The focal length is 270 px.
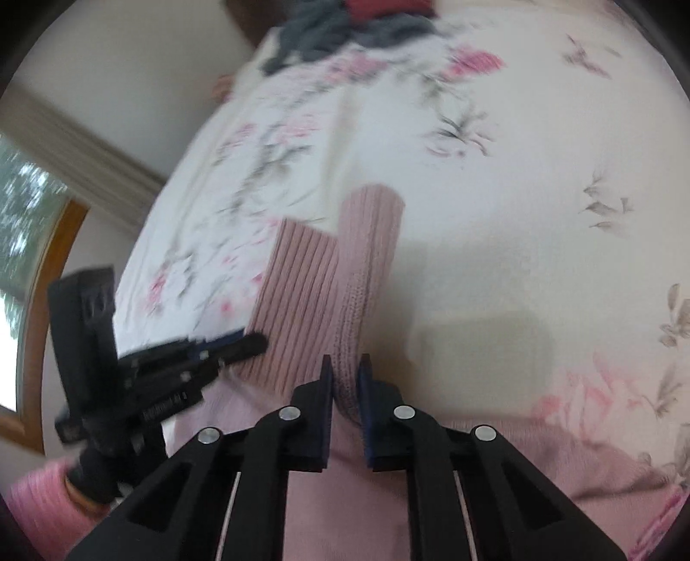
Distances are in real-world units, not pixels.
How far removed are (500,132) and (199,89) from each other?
5.410 feet

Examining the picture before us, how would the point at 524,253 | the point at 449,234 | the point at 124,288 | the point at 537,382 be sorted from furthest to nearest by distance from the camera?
1. the point at 124,288
2. the point at 449,234
3. the point at 524,253
4. the point at 537,382

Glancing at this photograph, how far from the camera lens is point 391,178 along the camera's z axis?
0.826 ft

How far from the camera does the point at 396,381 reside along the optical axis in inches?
6.85

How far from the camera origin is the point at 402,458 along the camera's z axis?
0.06 metres

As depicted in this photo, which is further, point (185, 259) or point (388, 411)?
point (185, 259)

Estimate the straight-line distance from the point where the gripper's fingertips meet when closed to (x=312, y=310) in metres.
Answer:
0.06

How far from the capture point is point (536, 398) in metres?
0.12

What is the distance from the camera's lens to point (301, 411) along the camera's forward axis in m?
0.08

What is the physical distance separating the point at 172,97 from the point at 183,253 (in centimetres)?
126.7

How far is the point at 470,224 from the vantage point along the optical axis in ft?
0.61

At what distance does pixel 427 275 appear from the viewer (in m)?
0.19

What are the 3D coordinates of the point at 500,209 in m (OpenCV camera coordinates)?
(0.121, -0.065, 0.173)

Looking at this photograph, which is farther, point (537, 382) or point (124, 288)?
point (124, 288)

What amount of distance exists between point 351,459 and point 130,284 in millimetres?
762

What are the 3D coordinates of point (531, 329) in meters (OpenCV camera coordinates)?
(0.118, 0.023, 0.135)

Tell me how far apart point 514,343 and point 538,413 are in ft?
0.16

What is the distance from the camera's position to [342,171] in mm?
293

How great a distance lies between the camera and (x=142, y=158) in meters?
0.90

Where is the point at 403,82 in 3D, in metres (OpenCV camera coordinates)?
(0.089, -0.316, 0.296)

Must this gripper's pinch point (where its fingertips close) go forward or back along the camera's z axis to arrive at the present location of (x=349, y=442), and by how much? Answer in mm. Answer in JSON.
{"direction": "forward", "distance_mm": 40}

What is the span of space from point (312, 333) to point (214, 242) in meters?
0.31

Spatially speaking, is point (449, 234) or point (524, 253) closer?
point (524, 253)

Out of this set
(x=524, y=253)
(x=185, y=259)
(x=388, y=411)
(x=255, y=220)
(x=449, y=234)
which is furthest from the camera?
(x=185, y=259)

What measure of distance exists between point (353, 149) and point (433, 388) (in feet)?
0.93

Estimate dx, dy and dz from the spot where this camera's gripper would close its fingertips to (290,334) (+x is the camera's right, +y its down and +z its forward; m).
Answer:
(-0.038, -0.008, 0.048)

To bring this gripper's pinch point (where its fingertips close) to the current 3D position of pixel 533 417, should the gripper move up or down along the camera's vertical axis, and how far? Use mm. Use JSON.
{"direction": "down", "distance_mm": 38}
